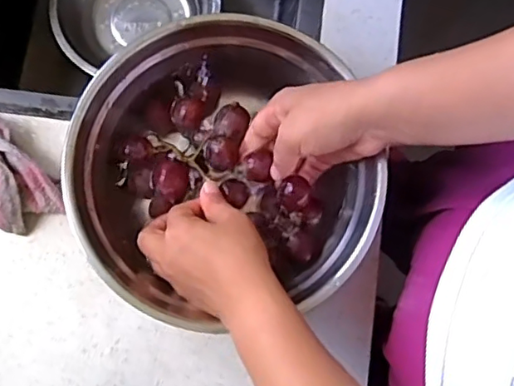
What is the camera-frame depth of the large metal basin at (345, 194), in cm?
49.5
